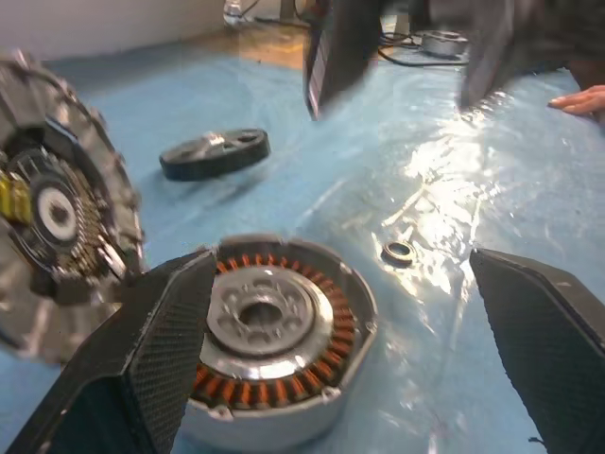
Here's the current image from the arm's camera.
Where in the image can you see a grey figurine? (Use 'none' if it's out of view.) none
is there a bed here No
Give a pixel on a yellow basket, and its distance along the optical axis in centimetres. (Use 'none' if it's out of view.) none
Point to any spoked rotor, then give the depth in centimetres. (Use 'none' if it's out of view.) [213, 154], 25.5 cm
